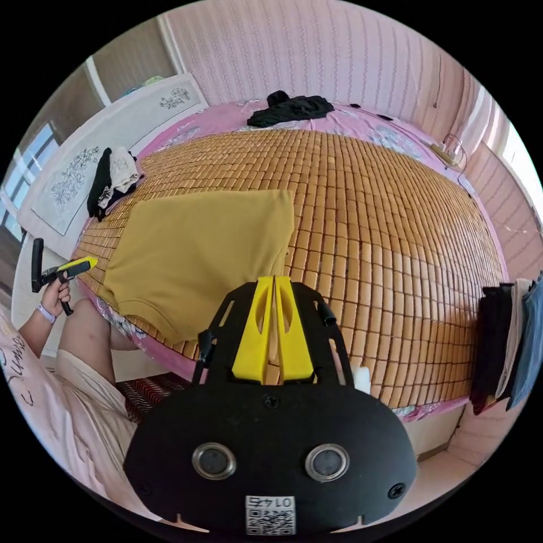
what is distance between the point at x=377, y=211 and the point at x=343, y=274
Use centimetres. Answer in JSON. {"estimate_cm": 20.1}
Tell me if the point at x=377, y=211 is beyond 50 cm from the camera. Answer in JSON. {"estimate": false}
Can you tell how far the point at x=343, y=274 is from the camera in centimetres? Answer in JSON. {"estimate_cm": 26.1}
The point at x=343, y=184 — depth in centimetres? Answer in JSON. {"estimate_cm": 34.5}
